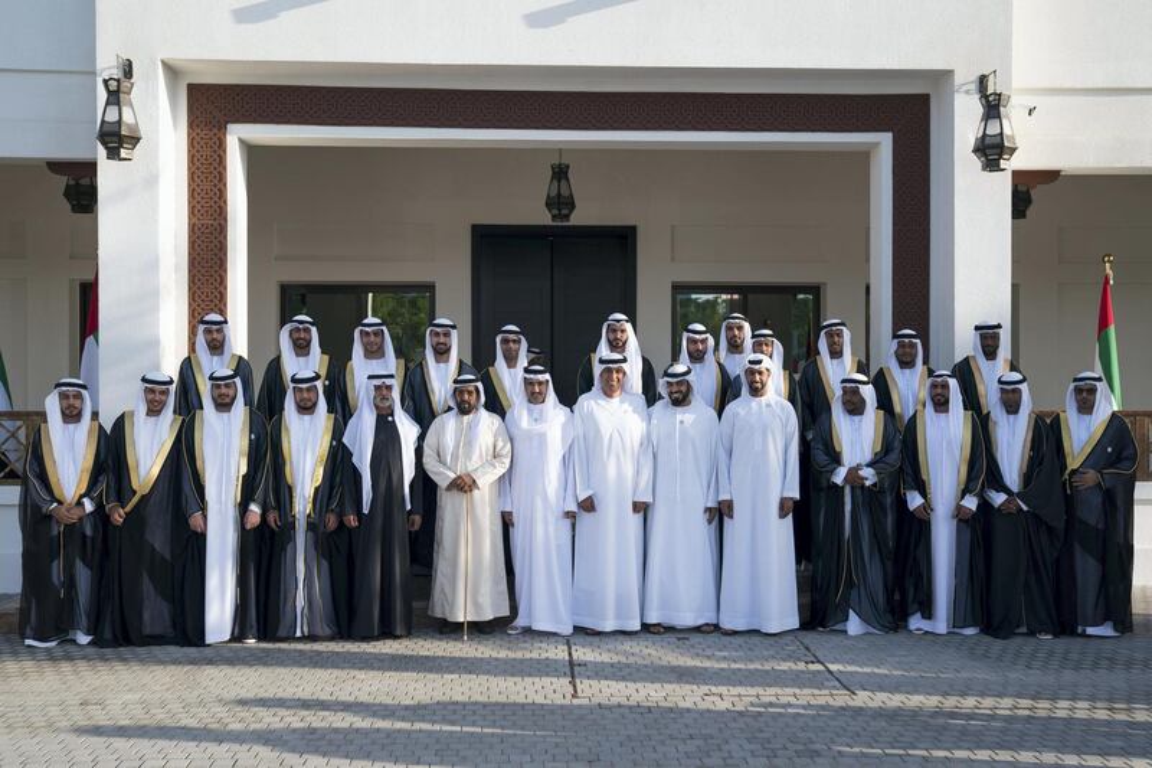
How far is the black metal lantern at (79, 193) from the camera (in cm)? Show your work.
Opposite edges: (79, 177), (79, 214)
Real size ≈ 30.0 cm
Apparent size = 214 - 177 = 37 px
Focal length ≈ 1280 px
Depth = focal length * real size / apparent size = 1280 * 30.0 / 37 = 1037.8 cm
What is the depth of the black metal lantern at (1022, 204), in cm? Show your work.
Opposite edges: (1021, 184), (1021, 220)
Real size ≈ 30.5 cm
Apparent size = 220 - 184 = 36 px
Depth = focal length * real size / apparent size = 1280 * 30.5 / 36 = 1084.4 cm
